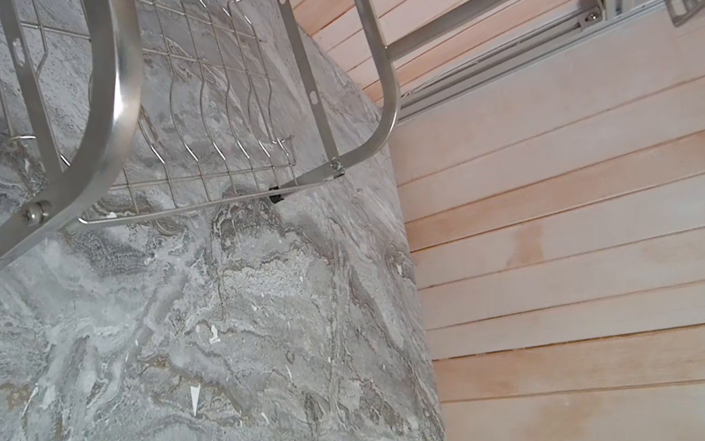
### Depth check: which is nearer the camera, the point at (280, 163) or the point at (627, 150)?
The point at (280, 163), by the look of it.

### For this image, is the point at (606, 30) less than 0.43 m away from the camera? True or false?
false

### depth check: the point at (557, 426) beyond the point at (125, 297)? True or false?
true

### What depth would a depth sensor at the camera report for the point at (685, 168)?
Close to 0.755 m.

### If you measured straight from the point at (557, 426) to the point at (606, 30) with a ruler, what would you get?
Approximately 0.567 m.

### Check whether the distance from the camera to the point at (441, 384) exceeds 2 m. True or false?
false

### What is the direct line distance between the point at (280, 163) and the point at (685, 168)?
They're about 0.579 m apart.

### How far is the point at (441, 384) from the point at (627, 150)?
Close to 0.428 m.

